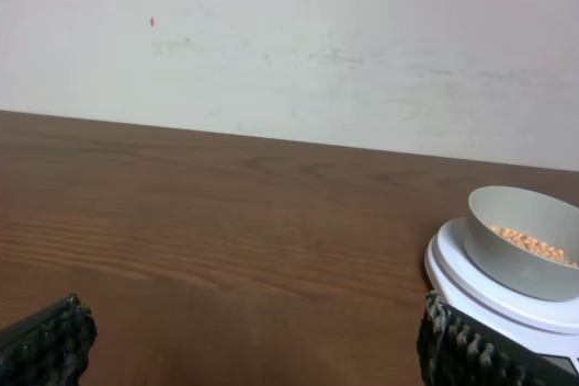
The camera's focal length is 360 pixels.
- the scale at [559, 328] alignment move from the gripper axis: Right by 23.4 cm / down by 14.0 cm.
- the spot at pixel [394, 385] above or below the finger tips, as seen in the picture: Below.
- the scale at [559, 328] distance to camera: 27.4 cm.
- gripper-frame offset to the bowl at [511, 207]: Right by 24.9 cm / down by 9.1 cm / forward by 23.8 cm.
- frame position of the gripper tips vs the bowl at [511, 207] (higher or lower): Lower.
